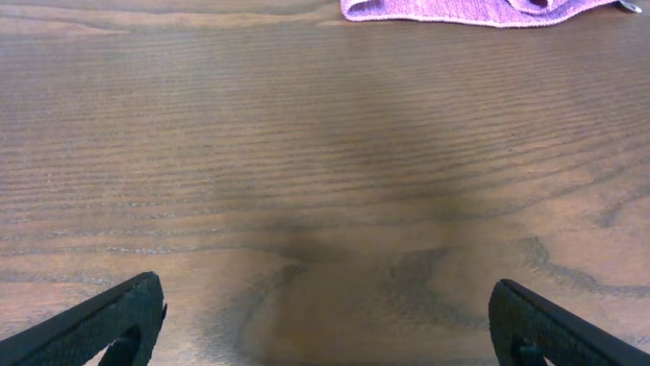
How far away from the viewer does pixel [421, 28] sit?
About 26.4 centimetres

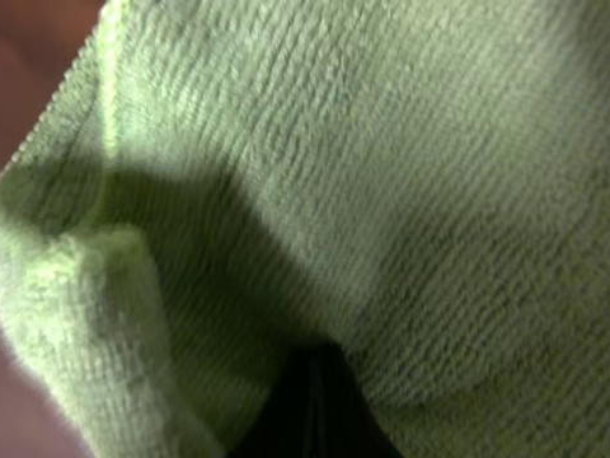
How far away from the viewer does pixel [390, 87] sit?
About 8.6 centimetres

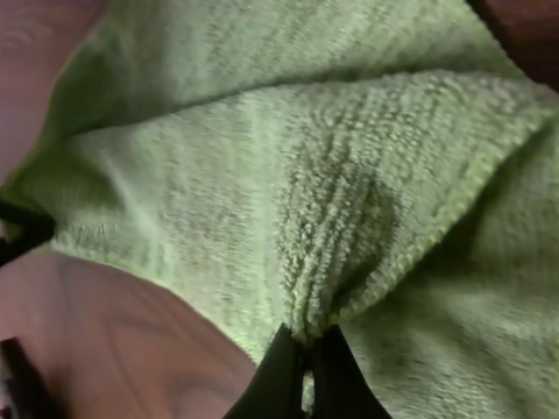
How far away from the viewer does pixel [290, 395] sit?
About 5.9 centimetres

